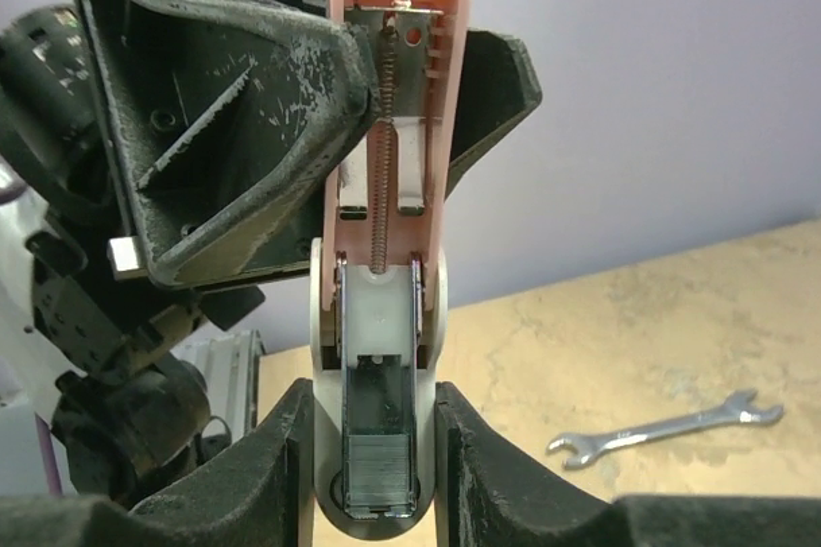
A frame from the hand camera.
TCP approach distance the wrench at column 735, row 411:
13 centimetres
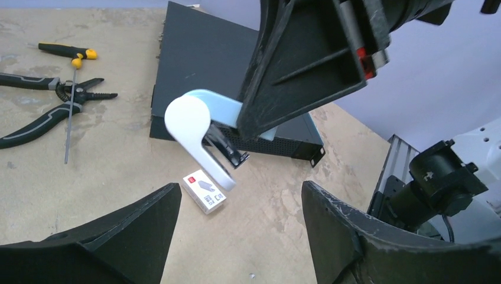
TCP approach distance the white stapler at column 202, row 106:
3 centimetres
